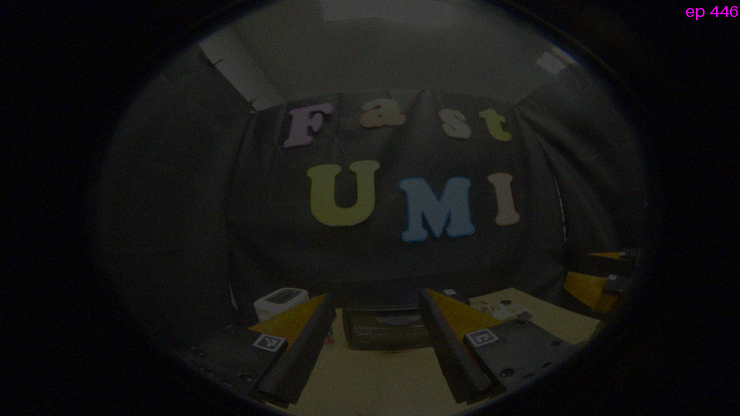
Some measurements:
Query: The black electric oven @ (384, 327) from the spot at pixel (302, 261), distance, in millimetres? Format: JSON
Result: {"answer_mm": 553}
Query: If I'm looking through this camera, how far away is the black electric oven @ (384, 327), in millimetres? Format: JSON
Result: {"answer_mm": 413}
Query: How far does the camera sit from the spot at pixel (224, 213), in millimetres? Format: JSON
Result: {"answer_mm": 759}
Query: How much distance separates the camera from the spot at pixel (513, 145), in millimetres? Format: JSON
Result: {"answer_mm": 891}
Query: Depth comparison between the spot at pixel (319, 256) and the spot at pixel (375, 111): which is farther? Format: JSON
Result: {"answer": "spot at pixel (375, 111)"}
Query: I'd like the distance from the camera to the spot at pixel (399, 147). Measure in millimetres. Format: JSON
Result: {"answer_mm": 909}
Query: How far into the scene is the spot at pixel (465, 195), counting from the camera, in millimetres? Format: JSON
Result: {"answer_mm": 846}
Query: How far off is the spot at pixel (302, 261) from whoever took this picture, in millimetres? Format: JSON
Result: {"answer_mm": 818}
